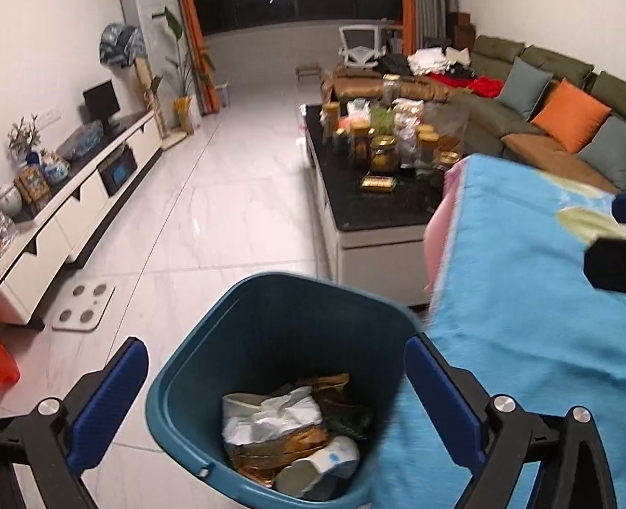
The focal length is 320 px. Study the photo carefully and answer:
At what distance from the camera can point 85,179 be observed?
132.7 cm

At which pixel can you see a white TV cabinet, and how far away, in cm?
(75,218), 123.9 cm

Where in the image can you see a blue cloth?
(558, 327)

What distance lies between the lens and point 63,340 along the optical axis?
946 mm

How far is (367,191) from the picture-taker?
35.67 inches

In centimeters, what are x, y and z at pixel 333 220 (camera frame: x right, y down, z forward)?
(5.4, -8.7, 81.4)

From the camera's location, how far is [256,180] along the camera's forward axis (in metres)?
1.853

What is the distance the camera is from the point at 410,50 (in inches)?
109.25

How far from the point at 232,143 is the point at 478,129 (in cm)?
181.5

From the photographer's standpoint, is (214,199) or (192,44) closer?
(214,199)

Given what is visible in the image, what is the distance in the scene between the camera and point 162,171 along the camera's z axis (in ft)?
6.871

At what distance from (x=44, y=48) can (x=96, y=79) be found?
644mm

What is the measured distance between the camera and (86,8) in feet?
4.656

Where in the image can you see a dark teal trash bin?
(221,327)

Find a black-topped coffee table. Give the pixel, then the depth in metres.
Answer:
(376, 203), 0.855 metres

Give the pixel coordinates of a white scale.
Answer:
(85,301)

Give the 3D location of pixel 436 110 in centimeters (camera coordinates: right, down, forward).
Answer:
(43.1, -47.7, 94.3)

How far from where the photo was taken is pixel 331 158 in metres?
1.098

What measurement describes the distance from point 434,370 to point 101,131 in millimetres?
2318

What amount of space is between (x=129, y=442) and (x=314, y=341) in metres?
0.787

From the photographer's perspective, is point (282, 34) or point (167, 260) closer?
point (167, 260)

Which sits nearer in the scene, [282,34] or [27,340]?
[27,340]
